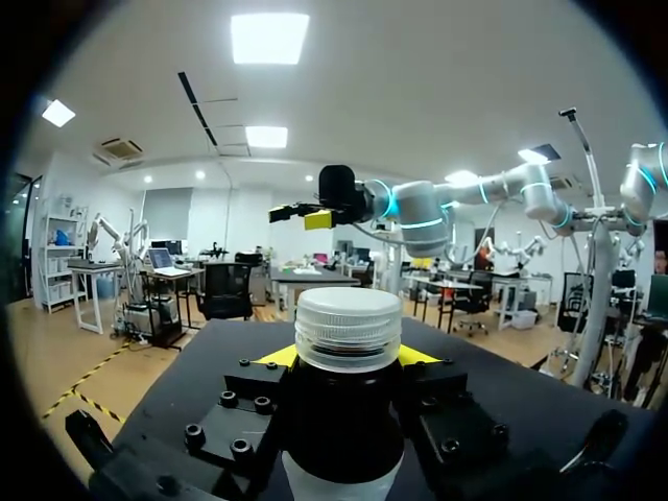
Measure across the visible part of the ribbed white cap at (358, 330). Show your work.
Actual span ≈ 4.0 cm
Opposite edges: (295, 330), (401, 330)
Span in the image = 401 - 295 = 106 px
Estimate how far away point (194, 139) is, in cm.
193.5
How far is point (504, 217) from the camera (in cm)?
441.2
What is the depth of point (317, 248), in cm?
401.2
